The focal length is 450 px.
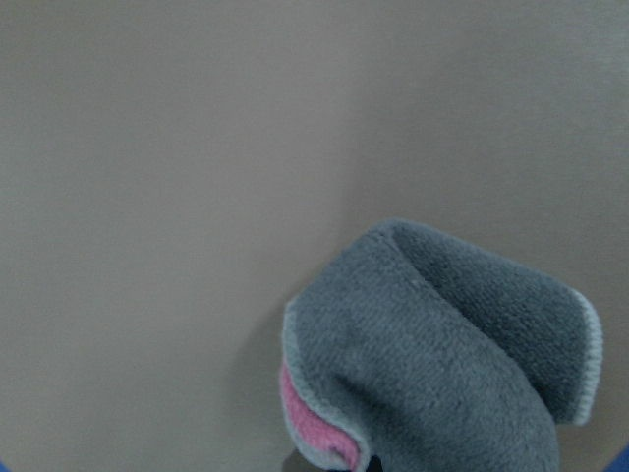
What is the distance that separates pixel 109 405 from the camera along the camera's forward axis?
0.22 meters

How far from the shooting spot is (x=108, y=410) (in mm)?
222

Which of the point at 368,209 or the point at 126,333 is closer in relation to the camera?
the point at 368,209

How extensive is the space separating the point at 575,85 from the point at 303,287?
140 millimetres

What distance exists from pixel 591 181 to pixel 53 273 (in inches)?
9.80

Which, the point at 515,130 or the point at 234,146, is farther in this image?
the point at 234,146

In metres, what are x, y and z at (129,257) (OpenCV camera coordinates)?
(-0.090, 0.011, 0.219)

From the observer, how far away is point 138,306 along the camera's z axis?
21.8cm

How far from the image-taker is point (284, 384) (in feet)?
0.51

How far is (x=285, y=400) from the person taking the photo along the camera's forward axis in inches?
6.14

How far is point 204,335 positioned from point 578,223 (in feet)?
0.55

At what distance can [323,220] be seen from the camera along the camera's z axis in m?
0.20

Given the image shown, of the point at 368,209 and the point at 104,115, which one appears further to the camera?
the point at 104,115

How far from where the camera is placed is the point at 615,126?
0.586 ft

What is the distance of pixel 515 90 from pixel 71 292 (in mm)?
225

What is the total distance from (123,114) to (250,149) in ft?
0.22

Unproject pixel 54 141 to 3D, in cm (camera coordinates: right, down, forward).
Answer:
(-13.1, -4.7, 22.8)

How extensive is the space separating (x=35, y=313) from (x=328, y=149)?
0.554ft

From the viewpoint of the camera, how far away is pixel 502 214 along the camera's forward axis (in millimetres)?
187

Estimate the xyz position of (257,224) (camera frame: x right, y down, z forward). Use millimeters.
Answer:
(-27, -5, 207)

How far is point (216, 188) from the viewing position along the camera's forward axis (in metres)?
0.21
